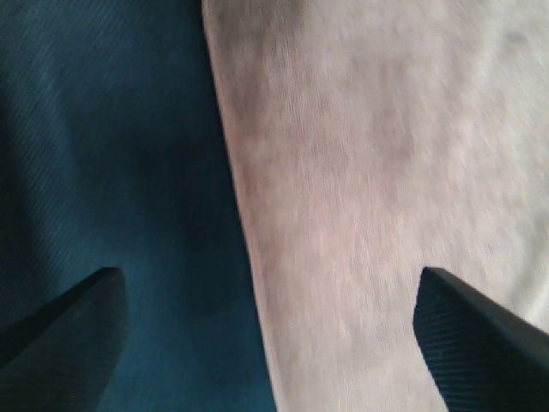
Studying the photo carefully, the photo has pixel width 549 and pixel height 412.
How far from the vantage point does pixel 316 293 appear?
0.204m

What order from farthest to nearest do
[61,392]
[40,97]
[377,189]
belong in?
[377,189], [40,97], [61,392]

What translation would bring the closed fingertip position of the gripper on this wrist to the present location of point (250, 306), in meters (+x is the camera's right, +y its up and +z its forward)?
(-0.010, -0.025, 0.080)

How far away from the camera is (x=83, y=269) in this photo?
182 millimetres

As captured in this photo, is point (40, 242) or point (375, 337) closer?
point (40, 242)

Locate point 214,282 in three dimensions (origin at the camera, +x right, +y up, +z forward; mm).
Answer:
(-27, -44, 194)

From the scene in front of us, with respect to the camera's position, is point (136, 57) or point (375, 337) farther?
point (375, 337)

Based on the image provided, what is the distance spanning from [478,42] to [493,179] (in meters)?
0.064

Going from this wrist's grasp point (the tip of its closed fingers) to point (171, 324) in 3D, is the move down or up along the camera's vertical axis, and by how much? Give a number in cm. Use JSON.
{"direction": "down", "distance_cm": 3.1}

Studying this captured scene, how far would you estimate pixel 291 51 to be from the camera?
6.74 inches

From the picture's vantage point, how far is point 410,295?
0.213 meters

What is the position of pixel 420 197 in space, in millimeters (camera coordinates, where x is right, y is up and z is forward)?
(69, -5, 198)

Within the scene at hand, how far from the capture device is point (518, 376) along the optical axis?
77 mm

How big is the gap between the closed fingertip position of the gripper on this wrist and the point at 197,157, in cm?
7.8

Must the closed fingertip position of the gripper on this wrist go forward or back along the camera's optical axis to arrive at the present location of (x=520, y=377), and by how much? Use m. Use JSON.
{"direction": "back", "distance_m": 0.044}

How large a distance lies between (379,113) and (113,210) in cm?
12.0

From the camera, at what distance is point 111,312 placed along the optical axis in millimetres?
108

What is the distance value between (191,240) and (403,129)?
106mm

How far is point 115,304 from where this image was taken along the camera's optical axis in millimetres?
110

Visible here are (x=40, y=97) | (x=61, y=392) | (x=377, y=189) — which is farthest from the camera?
(x=377, y=189)

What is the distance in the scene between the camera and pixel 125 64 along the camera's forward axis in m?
0.163

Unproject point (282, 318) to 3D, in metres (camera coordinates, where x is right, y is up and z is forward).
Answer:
(0.005, -0.063, 0.205)

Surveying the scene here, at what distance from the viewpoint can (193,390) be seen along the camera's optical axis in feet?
0.684

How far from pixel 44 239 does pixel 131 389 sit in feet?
0.273

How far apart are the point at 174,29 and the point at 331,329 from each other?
154mm

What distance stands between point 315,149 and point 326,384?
12.4 centimetres
